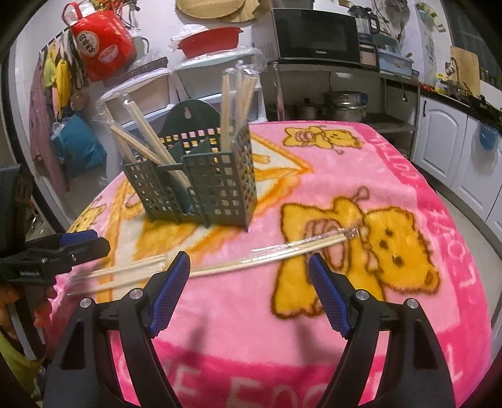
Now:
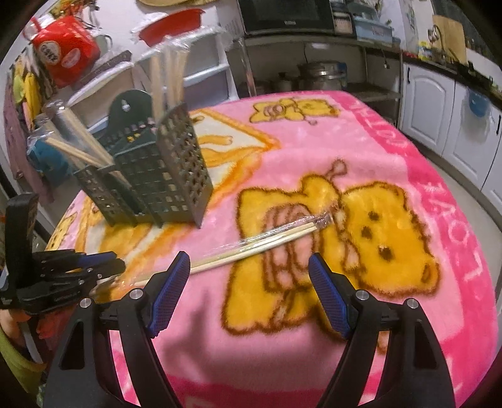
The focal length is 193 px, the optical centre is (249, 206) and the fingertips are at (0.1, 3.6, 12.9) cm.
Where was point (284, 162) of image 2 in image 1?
[318, 185]
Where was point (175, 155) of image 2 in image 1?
[240, 166]
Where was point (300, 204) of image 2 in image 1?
[332, 219]
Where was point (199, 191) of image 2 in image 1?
[250, 200]
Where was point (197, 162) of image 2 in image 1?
[250, 175]
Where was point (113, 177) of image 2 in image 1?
[170, 176]
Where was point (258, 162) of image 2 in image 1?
[297, 182]
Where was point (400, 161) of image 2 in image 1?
[412, 191]
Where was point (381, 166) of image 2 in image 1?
[396, 194]
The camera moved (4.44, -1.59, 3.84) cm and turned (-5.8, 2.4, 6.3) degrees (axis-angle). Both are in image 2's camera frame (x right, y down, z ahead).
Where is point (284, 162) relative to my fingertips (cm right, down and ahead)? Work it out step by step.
Match in image 1: (318, 185)
Lens distortion: too large to triangulate
Depth by eye ≈ 24.5 cm
Right of the camera ≈ 4.6 cm
Down from the camera ≈ -5.7 cm
From the fingertips = (right, down, depth) - fingertips = (4.6, -5.7, 24.5) - (0.1, 3.6, 12.9) = (4.5, -9.3, 11.6) cm
Between the fingers? no
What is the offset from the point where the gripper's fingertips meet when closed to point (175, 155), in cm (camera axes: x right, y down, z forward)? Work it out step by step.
Match in image 1: (240, 166)
Lens distortion: too large to triangulate
Depth by eye ≈ 16.4 cm
Right of the camera ≈ -6.8 cm
Down from the camera ≈ -4.6 cm
From the fingertips = (right, down, depth) - fingertips = (-6.8, -4.6, 16.4) - (0.1, 3.6, 12.9) = (-6.9, -8.2, 3.5) cm
Between the fingers? no
